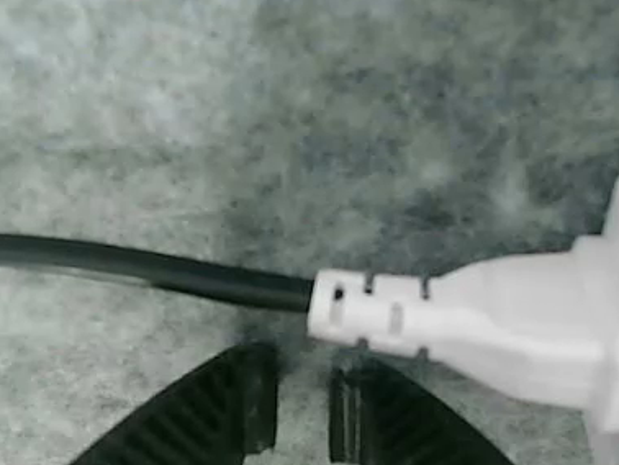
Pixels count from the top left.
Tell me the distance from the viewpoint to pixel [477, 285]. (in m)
0.090
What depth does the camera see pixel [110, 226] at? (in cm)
10.6
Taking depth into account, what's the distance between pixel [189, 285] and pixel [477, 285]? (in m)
0.039
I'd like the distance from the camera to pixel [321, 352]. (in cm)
11.6
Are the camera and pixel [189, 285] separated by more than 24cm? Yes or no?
no
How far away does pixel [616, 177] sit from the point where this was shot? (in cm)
9.4
